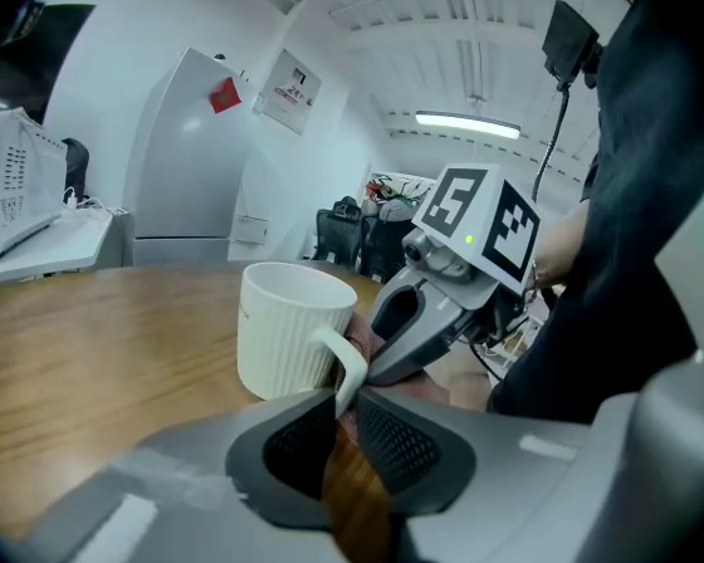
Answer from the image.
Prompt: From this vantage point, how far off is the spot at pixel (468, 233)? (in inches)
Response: I'd estimate 4.1 inches.

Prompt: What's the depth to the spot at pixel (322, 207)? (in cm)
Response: Estimated at 202.9 centimeters.

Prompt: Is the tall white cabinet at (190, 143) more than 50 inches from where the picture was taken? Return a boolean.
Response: false

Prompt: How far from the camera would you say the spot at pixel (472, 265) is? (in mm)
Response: Looks like 119 millimeters.

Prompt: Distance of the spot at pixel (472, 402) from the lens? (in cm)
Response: The spot at pixel (472, 402) sits about 19.0 centimeters away.

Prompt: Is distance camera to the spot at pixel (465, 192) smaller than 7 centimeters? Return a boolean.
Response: false

